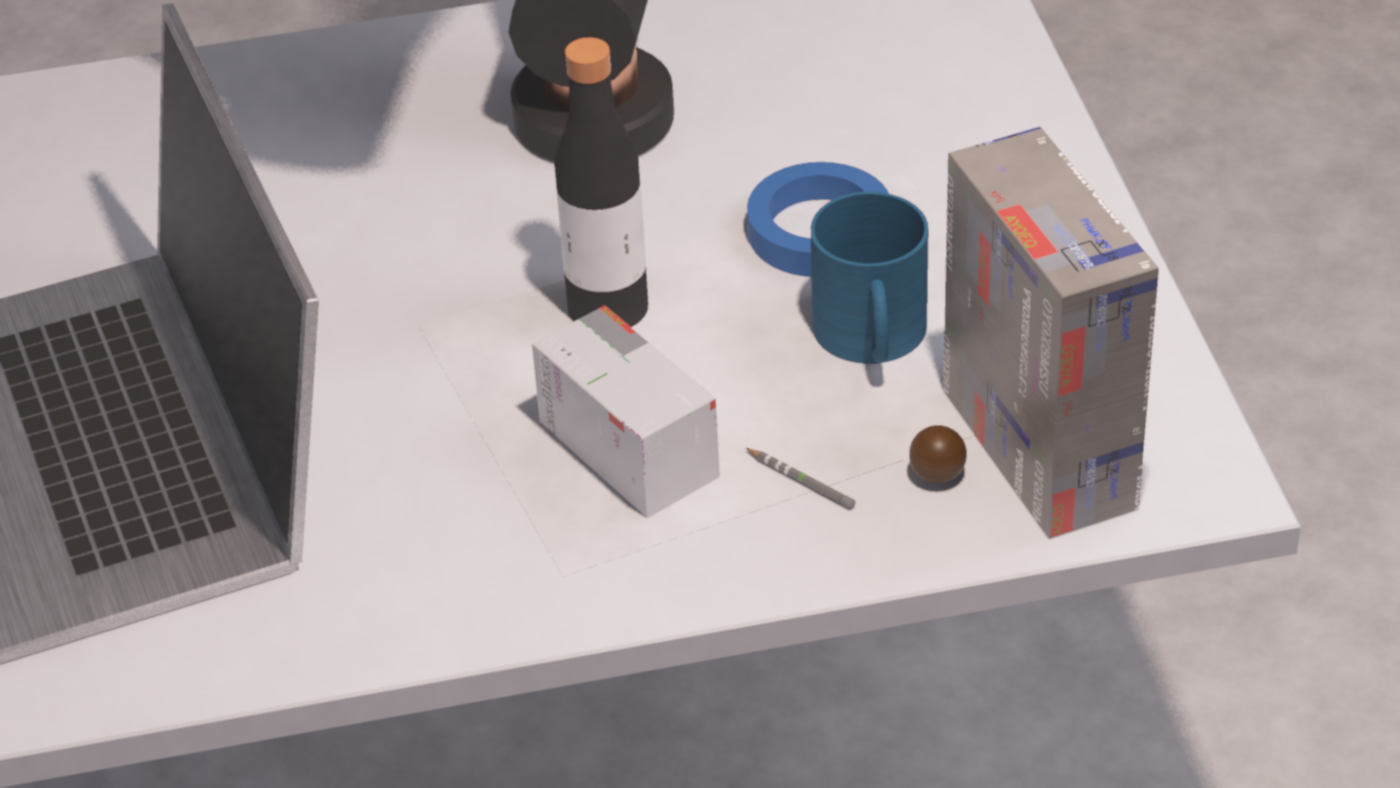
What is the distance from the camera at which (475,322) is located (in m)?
2.146

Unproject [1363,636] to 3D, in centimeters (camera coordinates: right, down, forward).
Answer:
(62.3, 22.8, 274.0)

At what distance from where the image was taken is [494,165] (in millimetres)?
2285

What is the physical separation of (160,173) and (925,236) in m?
0.568

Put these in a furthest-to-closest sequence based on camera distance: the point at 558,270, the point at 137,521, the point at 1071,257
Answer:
the point at 558,270, the point at 137,521, the point at 1071,257

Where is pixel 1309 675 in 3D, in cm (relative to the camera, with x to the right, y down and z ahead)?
(56.5, 26.1, 270.6)

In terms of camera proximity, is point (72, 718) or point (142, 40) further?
point (142, 40)

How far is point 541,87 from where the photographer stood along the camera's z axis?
2300 mm

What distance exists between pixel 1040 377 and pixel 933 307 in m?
0.261

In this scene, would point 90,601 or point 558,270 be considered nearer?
point 90,601

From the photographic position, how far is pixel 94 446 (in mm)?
2044

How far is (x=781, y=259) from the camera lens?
7.109 ft

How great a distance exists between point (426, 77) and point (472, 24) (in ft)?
0.262

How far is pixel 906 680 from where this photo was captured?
272.2 centimetres

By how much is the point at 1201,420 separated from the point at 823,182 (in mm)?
365

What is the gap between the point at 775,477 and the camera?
6.599 feet

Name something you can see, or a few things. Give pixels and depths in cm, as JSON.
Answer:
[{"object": "box", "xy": [626, 410], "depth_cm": 195.8}, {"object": "laptop", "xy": [159, 399], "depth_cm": 207.8}]

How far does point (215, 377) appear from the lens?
207.9cm
